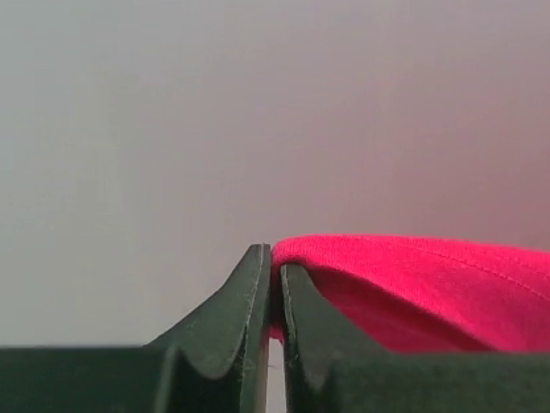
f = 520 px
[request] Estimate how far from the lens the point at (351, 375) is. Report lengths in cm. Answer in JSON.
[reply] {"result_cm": 3.3}
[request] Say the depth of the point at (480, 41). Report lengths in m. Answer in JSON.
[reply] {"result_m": 0.338}
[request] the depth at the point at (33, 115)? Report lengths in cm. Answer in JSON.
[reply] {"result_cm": 32.1}
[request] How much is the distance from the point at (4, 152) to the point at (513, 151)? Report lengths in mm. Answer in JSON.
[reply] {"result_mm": 352}
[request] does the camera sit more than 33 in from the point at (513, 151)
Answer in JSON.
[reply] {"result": false}
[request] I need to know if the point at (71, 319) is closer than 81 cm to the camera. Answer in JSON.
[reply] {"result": true}
